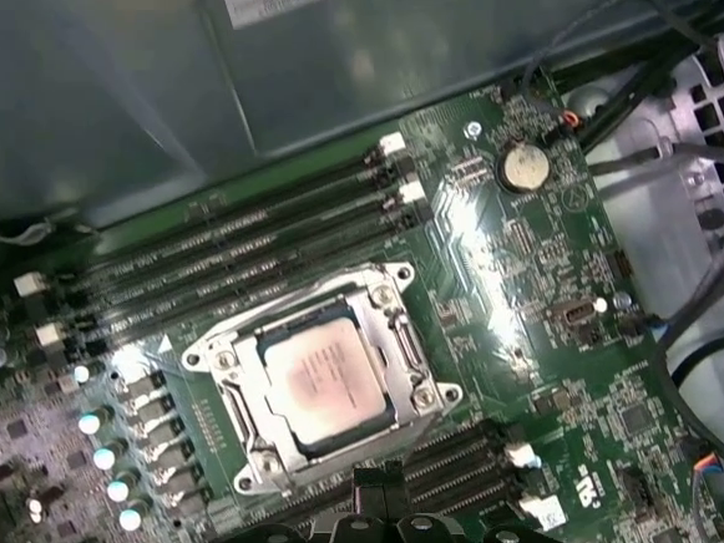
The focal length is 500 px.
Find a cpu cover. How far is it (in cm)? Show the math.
Pixel: (385, 333)
Edges: (230, 418), (417, 341)
Size in pixels = sqrt((417 - 230)**2 + (418 - 341)**2) = 202 px
Real size ~ 8.2 cm
Distance from the camera = focal length * real size / size in pixels = 500 * 8.2 / 202 = 20.3 cm
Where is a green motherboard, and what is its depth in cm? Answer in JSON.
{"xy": [541, 303], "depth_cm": 21.7}
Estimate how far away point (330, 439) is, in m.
0.205
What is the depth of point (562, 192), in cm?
21.8
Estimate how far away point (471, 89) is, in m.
0.213
